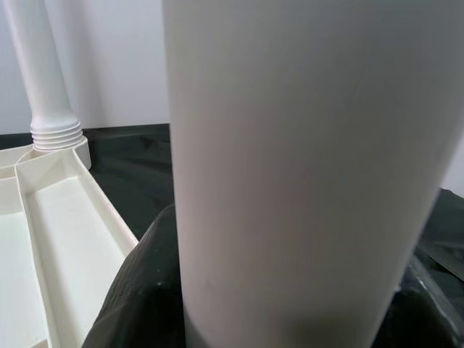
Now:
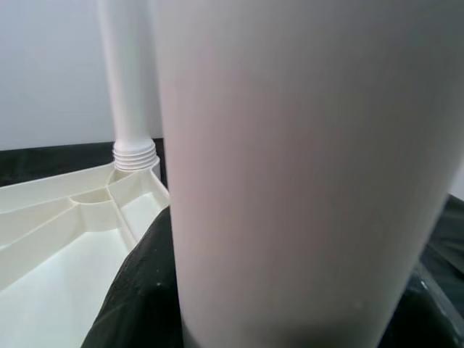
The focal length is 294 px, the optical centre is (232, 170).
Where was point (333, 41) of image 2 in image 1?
out of view
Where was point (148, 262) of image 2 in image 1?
on the gripper
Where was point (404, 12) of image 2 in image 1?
out of view
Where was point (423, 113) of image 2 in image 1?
out of view
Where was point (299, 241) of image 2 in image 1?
out of view
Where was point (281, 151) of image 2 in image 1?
out of view
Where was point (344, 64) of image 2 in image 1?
out of view
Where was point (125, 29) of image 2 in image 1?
out of view
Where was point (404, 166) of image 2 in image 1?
out of view
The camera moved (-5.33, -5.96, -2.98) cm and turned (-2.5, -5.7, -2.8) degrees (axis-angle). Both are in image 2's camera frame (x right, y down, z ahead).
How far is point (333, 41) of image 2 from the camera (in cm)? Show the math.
Match in image 1: out of view, so can't triangulate
Depth ≈ 4.4 cm
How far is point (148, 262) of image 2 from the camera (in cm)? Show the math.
Match in image 1: it moves with the camera, so can't triangulate
Depth ≈ 6.3 cm
